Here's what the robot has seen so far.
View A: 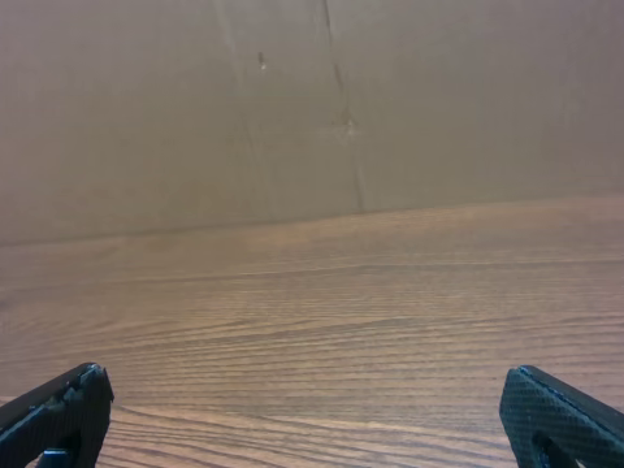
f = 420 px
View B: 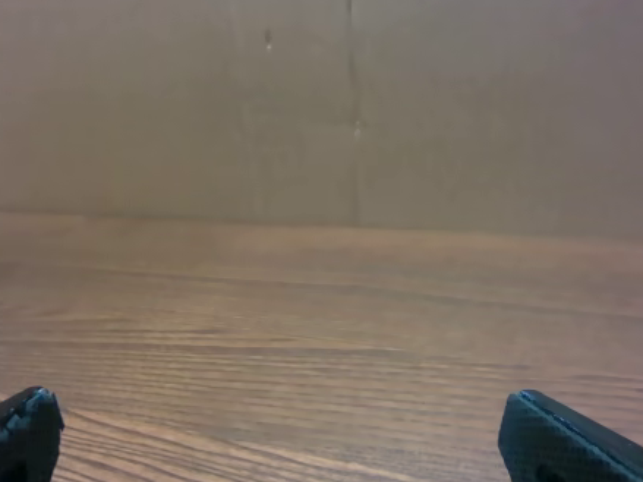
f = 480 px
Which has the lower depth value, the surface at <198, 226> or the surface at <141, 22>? the surface at <141, 22>
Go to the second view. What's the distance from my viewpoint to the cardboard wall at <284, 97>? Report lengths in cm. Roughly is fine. 59 centimetres
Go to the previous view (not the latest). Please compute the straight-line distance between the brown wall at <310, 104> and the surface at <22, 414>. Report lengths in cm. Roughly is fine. 56 centimetres
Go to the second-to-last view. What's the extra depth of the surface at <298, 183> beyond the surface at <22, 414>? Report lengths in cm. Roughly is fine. 58 centimetres
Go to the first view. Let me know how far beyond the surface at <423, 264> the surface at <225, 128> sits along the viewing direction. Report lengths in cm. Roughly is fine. 15 centimetres
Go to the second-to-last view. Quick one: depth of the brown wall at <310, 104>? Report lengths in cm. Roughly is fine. 58 centimetres
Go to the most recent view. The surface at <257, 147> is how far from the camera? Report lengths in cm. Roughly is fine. 63 centimetres
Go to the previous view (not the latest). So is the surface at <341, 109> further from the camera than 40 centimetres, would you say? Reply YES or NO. YES
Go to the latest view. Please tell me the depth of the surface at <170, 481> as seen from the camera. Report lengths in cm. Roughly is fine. 30 centimetres
